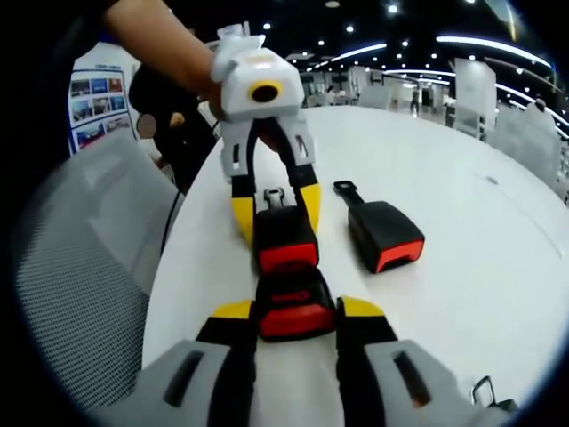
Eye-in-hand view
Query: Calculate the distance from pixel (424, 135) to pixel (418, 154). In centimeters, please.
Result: Best guess: 27.7 cm.
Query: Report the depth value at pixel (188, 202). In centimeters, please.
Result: It's about 29.5 cm away.
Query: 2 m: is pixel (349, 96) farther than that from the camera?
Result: yep
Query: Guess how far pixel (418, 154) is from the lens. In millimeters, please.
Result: It's roughly 344 mm from the lens.
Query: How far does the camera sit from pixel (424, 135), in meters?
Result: About 0.495 m from the camera.
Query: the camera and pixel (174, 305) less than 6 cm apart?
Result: nope
